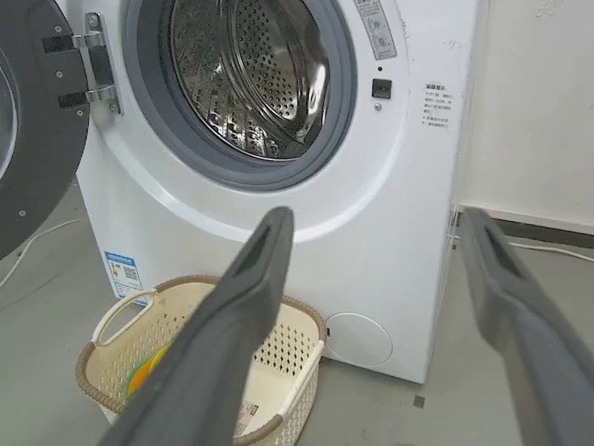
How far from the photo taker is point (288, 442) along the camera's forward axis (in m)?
0.570

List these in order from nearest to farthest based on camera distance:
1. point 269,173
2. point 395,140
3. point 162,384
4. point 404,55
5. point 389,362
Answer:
1. point 162,384
2. point 404,55
3. point 395,140
4. point 269,173
5. point 389,362

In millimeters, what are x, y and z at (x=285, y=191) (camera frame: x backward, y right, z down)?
(-601, -16, -46)

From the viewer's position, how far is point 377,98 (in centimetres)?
47.5

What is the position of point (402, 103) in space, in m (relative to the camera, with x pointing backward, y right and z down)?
(-0.462, 0.120, -0.137)

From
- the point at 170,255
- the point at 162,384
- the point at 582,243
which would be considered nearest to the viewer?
the point at 162,384

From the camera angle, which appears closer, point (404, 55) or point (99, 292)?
point (404, 55)

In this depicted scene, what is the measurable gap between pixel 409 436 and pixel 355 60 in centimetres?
53.6

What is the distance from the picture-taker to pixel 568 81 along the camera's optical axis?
2.616ft

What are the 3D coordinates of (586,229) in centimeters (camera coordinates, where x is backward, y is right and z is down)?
(-92.3, 69.9, 1.9)

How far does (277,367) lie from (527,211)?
70.7 centimetres

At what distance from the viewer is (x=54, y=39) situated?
569 mm

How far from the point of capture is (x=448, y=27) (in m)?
0.388

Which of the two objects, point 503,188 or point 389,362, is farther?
point 503,188

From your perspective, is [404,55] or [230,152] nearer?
[404,55]

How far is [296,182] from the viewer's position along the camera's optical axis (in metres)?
0.588

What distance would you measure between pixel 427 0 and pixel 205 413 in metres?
0.424

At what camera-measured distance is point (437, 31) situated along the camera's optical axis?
39.3cm

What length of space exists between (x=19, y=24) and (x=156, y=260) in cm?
39.6

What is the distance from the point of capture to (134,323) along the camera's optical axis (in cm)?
68.0

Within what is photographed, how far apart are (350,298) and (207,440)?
22.34 inches

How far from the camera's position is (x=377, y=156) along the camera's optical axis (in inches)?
20.10

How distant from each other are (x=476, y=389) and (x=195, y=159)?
1.896 ft
